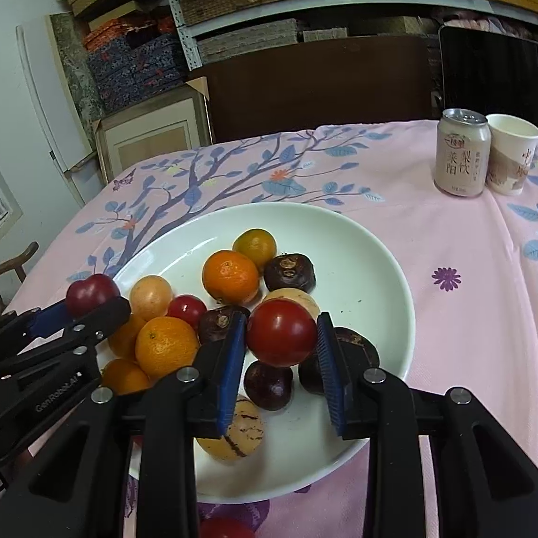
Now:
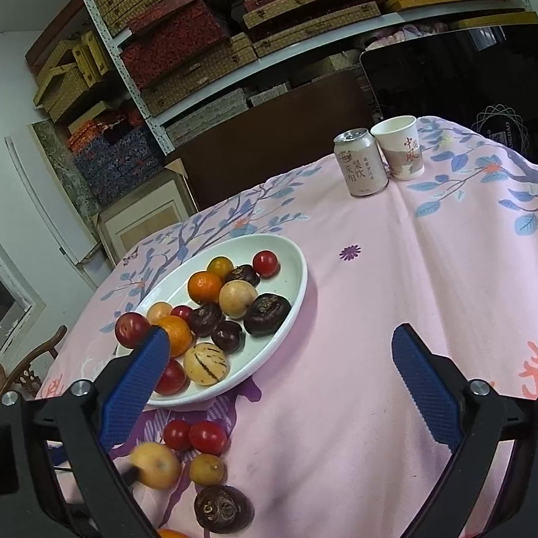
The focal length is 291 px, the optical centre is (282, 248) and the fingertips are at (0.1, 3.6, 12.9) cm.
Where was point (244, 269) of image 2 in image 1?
[298, 262]
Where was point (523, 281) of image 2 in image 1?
out of view
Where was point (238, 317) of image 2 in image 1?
[294, 363]
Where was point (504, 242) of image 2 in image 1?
out of view
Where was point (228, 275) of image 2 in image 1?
[270, 264]
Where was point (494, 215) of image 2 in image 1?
out of view
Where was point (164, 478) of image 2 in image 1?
out of view
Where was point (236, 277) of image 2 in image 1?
[287, 276]
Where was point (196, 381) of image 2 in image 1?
[214, 456]
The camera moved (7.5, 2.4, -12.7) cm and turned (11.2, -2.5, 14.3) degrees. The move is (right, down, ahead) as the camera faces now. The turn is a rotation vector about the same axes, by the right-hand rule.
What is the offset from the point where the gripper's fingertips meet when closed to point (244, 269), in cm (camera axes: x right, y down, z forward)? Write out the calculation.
Same point in image 1: (298, 262)
Lens distortion: small
With the camera's turn undone = (298, 262) rotated by (-11.2, 2.5, -14.3) degrees = (322, 314)
Shift in x = 322 - 244 = 78 px
Pixels from centre = 322 - 282 = 40 px
Depth = (focal length * move right - pixels from centre * move ahead) / shift = (291 * 7.5 - 40 * (-12.7)) / 78 = (2182.5 - (-508)) / 78 = 2690.5 / 78 = 34.5 cm
Right of the camera = (x - centre x) * depth / focal length = (244 - 282) * 34.5 / 291 = -4.5 cm
Down from the camera = (y - centre y) * depth / focal length = (269 - 248) * 34.5 / 291 = 2.5 cm
Offset = (right, down, depth) - fingertips = (-4.5, 2.5, 34.5) - (0.1, 3.6, 12.9) = (-4.6, -1.1, 21.6) cm
Between the fingers? no
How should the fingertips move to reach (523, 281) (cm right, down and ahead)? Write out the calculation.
Same point in image 1: out of view, so can't triangulate
Depth: about 17.2 cm
Right of the camera: about 19.3 cm
Down from the camera: about 2.7 cm
Offset = (right, down, depth) - fingertips = (19.3, 2.7, 17.2) - (0.1, 3.6, 12.9) = (19.2, -0.9, 4.3) cm
Between the fingers? no
